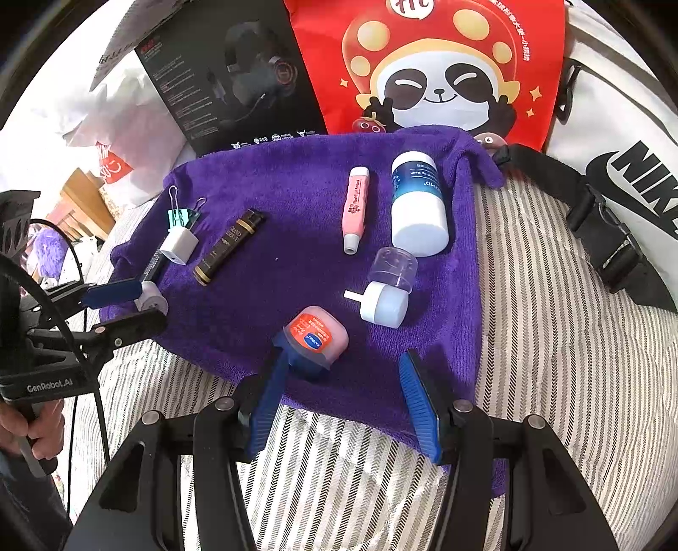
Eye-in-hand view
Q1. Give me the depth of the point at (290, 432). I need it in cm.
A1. Looks like 13.6 cm.

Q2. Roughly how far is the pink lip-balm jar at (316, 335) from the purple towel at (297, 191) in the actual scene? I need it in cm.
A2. approx 14.8 cm

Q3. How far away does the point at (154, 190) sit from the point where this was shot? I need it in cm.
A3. Depth: 31.4 cm.

